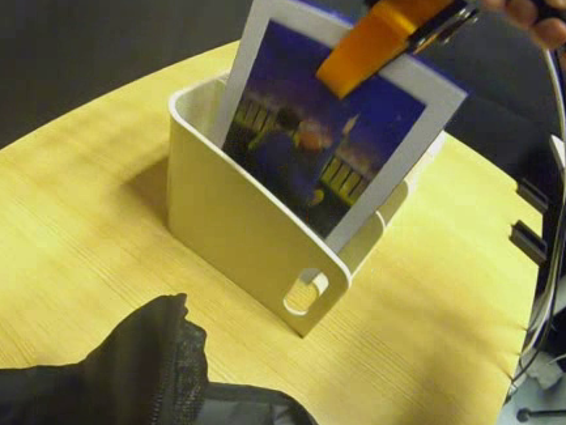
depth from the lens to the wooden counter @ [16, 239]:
417 mm.
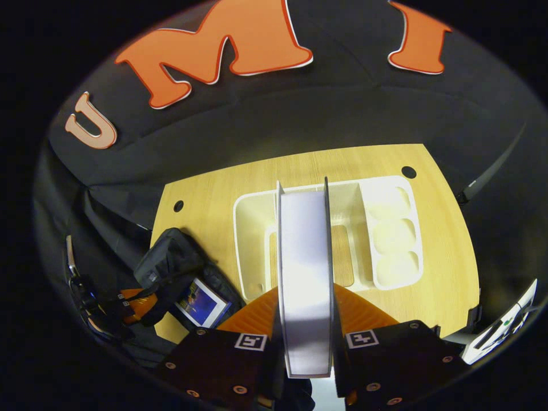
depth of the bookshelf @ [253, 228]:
425 mm.
